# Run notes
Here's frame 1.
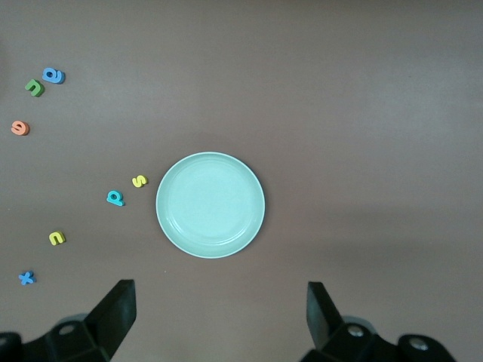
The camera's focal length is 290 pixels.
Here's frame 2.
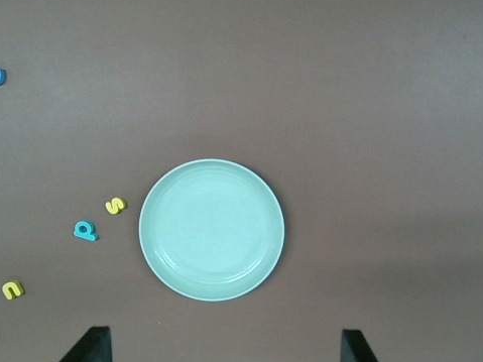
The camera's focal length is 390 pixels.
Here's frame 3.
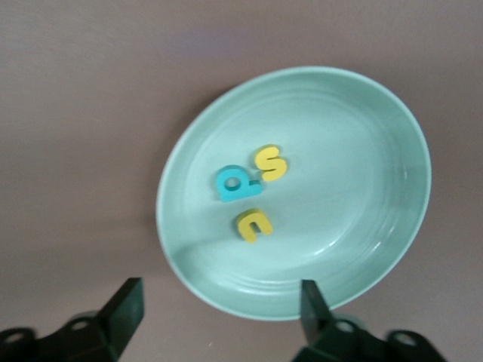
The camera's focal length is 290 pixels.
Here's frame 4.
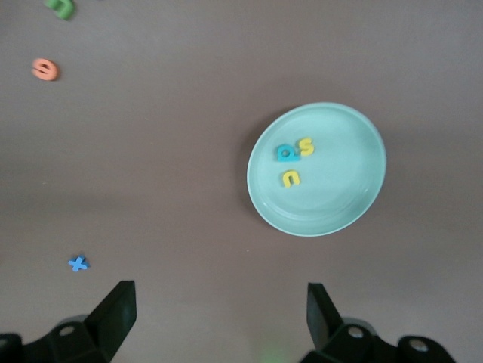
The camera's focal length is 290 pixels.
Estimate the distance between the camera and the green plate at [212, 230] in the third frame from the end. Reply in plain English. Roughly 554 millimetres from the viewpoint.
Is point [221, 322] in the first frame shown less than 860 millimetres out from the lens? yes
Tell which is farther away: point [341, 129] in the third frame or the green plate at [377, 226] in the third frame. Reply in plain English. The green plate at [377, 226] in the third frame is further away.
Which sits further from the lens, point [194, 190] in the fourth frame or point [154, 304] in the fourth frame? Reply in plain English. My answer is point [154, 304] in the fourth frame.
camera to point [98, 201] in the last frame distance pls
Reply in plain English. 444 millimetres from the camera.
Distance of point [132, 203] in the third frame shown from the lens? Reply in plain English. Approximately 217 millimetres.
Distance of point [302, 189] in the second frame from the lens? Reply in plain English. Somewhere near 544 millimetres.
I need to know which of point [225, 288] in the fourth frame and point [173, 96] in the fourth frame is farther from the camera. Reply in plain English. Point [225, 288] in the fourth frame sits farther back.
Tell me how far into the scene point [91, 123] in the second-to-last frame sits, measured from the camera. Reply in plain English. Approximately 193 millimetres.
